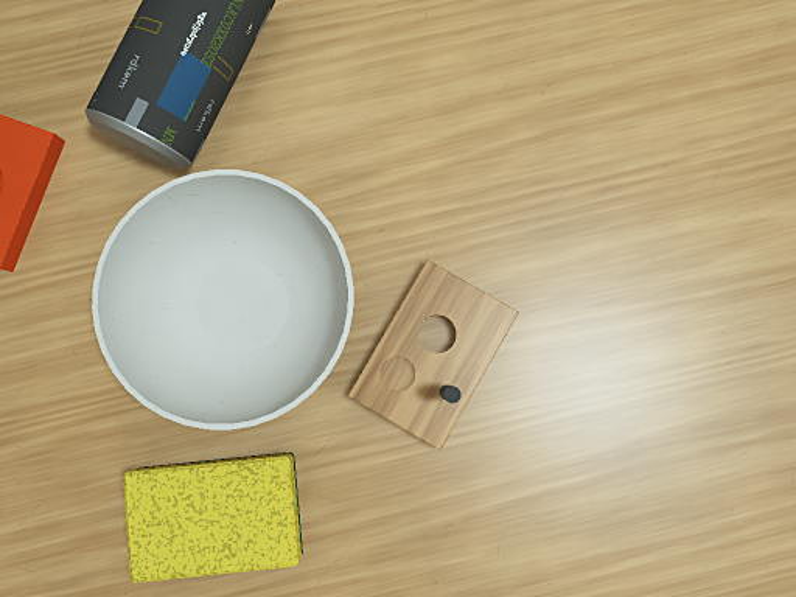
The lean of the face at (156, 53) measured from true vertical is 89 deg.
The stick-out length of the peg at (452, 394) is 47 mm.
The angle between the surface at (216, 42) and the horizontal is 47 deg.
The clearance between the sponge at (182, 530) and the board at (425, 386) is 48 mm.
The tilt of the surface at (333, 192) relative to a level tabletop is 0 deg.
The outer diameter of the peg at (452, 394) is 9 mm.
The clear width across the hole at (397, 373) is 21 mm.
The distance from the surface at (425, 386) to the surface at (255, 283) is 121 mm.
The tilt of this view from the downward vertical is 5 deg.
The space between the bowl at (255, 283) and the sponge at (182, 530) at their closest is 28 mm.
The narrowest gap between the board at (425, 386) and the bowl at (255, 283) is 26 mm.
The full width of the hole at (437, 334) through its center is 23 mm.
